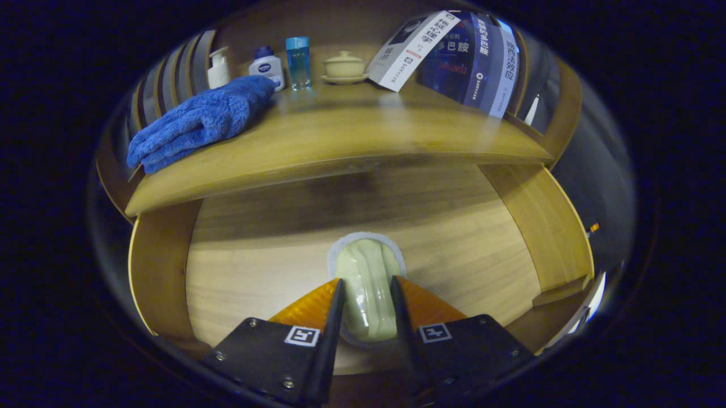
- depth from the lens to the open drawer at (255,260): 17.4 centimetres.
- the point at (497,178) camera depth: 24.0 centimetres.
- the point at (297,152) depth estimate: 10.2 centimetres.
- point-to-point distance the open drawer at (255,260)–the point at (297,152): 15.2 centimetres.
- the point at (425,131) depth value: 12.6 centimetres.
